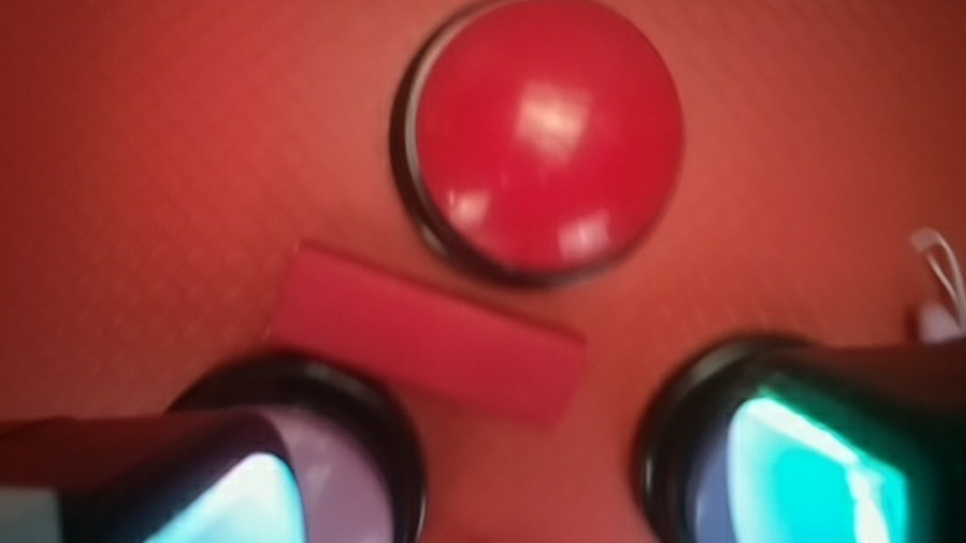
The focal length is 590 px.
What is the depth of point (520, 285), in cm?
18.5
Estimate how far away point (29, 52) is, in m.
0.165
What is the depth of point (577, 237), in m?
0.155
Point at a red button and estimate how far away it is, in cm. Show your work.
Location: (540, 131)
Edge pixels: (497, 4), (580, 273)
Size in pixels = sqrt((580 - 497)^2 + (273 - 4)^2) = 282 px
Actual size: about 7.3 cm
Depth = focal length * actual size / size in pixels = 590 * 7.3 / 282 = 15.3 cm
